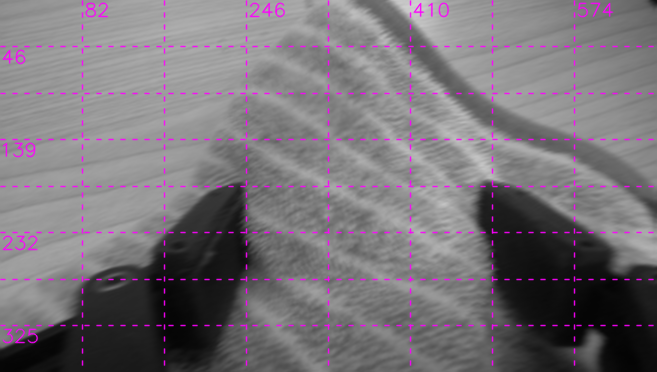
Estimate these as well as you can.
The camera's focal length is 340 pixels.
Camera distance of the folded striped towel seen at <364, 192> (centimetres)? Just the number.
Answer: 9.1
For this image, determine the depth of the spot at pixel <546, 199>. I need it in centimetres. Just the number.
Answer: 9.7
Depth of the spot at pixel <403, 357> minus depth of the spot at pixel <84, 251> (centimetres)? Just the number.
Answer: -2.9
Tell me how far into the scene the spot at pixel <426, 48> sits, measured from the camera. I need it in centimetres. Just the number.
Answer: 13.1
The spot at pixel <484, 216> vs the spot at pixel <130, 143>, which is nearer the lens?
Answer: spot at pixel <484, 216>
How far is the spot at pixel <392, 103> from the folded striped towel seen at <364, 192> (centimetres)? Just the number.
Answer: 3.5
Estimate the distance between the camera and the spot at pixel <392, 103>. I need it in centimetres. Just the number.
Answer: 10.8
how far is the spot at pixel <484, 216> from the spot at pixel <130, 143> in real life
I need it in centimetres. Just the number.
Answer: 12.4
